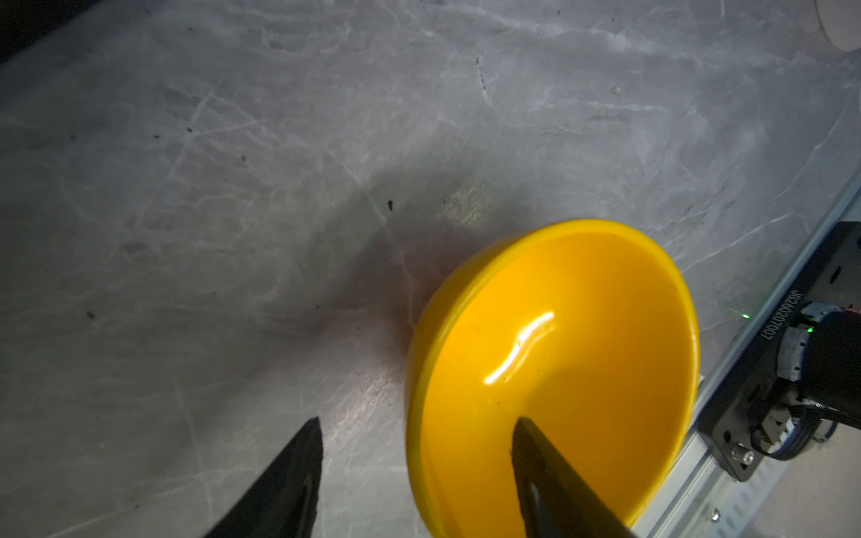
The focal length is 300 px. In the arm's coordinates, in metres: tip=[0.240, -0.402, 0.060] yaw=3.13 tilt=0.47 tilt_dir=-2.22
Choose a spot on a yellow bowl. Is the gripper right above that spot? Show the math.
Yellow bowl: at (557, 335)
Spot straight below the gripper: (418, 437)
Error right in the picture ~ 0.077 m
Error up in the picture ~ 0.015 m
Picture right, in the arm's axes = (cos(yaw), sin(yaw)) = (cos(3.13), sin(3.13)) = (-1.000, 0.012)
Picture up, in the arm's axes = (-sin(yaw), cos(yaw)) = (-0.012, -1.000)
Move = error right * picture right + error up * picture up = 0.077 * (-1.000, 0.012) + 0.015 * (-0.012, -1.000) = (-0.077, -0.014) m
New position = tip + move = (0.240, -0.402) + (-0.077, -0.014) = (0.163, -0.416) m
Distance to move = sqrt((-0.077)**2 + (-0.014)**2) = 0.078 m
Lined up (within 0.02 m)? 0.078 >= 0.02, so no
